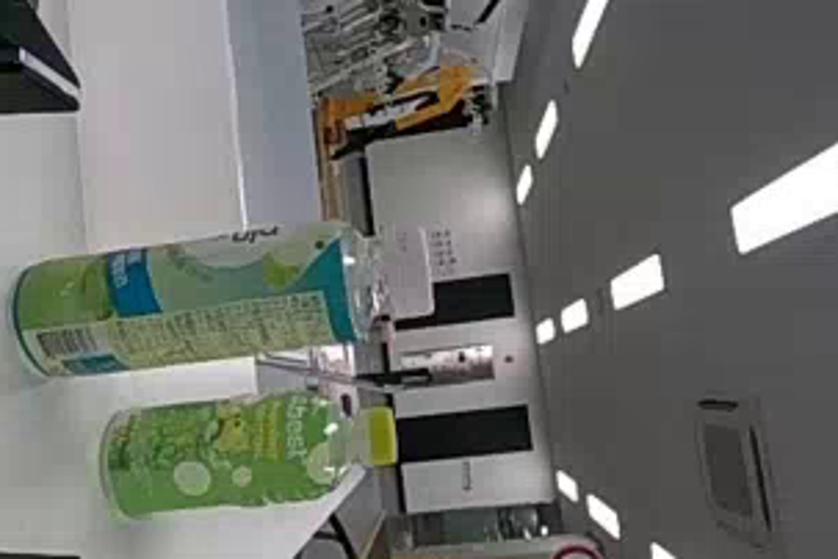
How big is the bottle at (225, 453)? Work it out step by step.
Real span: about 15.1 cm
Edge pixels: (100, 468), (394, 435)
Span in the image = sqrt((394 - 100)^2 + (468 - 435)^2) = 296 px
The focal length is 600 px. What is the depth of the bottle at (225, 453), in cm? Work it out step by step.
Distance from the camera = focal length * real span / span in the image = 600 * 15.1 / 296 = 30.6 cm
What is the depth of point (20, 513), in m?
0.25
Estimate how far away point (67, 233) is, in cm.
30.7
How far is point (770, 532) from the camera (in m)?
2.58
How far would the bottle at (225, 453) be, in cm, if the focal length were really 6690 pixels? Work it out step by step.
Distance from the camera = focal length * real span / span in the image = 6690 * 15.1 / 296 = 341.3 cm
